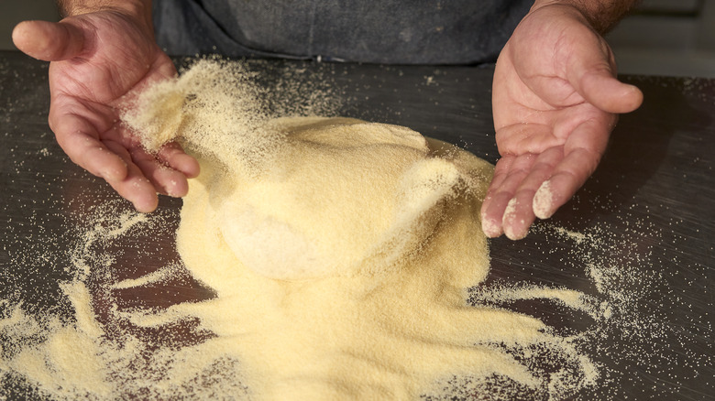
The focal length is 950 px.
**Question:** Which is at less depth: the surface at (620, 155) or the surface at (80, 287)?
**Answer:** surface at (80, 287)

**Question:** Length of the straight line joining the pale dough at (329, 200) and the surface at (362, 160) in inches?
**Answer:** 2.3

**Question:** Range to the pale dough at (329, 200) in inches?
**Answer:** 30.5

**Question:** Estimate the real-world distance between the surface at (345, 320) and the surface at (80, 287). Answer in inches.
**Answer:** 9.0

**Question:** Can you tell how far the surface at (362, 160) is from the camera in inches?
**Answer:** 32.0

